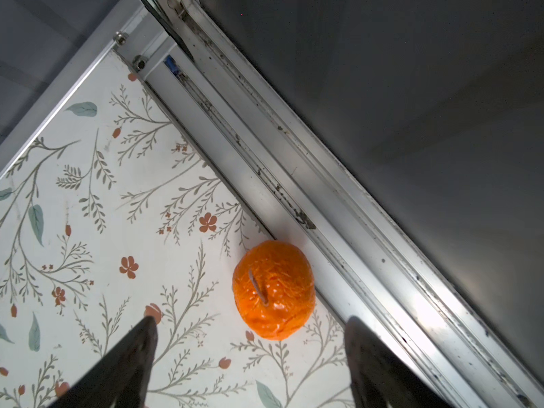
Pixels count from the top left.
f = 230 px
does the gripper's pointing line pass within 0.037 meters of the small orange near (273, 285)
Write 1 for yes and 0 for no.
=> 1
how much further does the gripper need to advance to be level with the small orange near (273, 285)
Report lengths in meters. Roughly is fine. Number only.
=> 0.03
